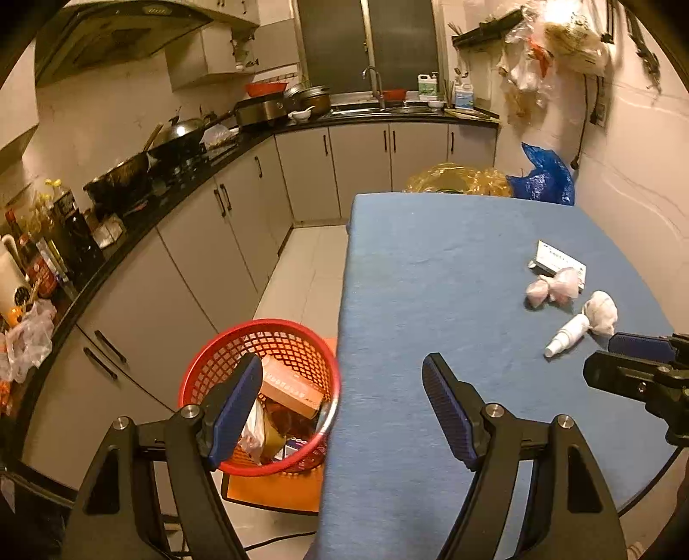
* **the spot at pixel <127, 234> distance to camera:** 0.54 meters
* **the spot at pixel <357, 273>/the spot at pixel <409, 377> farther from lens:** the spot at pixel <357, 273>
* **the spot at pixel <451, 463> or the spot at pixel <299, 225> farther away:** the spot at pixel <299, 225>
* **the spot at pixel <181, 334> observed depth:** 0.77 meters
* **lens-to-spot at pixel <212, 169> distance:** 0.90 meters
